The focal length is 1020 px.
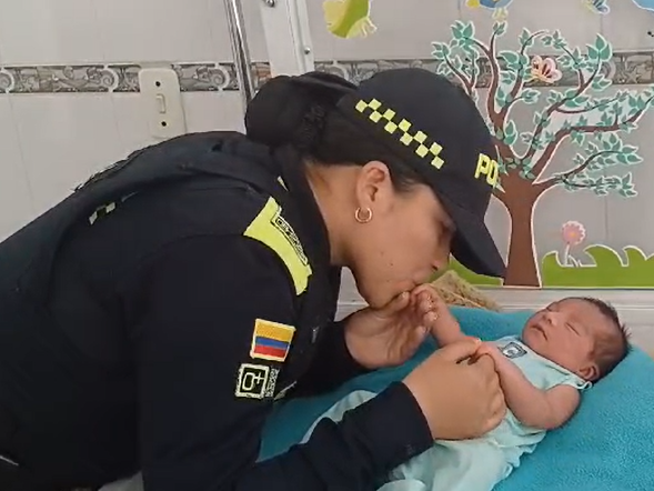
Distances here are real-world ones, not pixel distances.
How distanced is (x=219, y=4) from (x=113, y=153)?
369mm

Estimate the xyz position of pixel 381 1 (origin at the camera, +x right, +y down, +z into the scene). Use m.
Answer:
(0.08, -0.38, 1.57)

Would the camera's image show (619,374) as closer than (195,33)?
Yes

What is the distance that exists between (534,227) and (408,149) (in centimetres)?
69

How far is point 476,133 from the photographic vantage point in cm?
107

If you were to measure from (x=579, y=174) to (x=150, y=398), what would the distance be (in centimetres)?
87

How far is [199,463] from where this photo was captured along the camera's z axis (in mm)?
998

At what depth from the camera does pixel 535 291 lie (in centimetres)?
168

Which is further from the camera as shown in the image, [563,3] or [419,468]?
[563,3]

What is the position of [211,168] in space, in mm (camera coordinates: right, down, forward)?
(-116, -78, 1028)

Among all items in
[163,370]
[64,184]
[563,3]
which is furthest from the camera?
[64,184]

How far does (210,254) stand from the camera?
96 cm

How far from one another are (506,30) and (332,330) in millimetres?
532

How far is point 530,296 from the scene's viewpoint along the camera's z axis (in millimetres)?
1684

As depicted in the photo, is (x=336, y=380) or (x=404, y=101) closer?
(x=404, y=101)

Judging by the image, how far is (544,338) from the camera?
4.65 feet

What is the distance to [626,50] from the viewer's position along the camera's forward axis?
1.50 m

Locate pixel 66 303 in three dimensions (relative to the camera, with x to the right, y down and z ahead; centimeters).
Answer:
(-26, 6, 105)

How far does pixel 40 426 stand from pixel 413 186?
476 mm

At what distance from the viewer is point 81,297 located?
1.04 meters

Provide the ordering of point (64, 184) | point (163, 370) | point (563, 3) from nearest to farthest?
point (163, 370), point (563, 3), point (64, 184)

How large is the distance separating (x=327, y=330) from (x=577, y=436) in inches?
14.1

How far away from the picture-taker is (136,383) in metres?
1.08
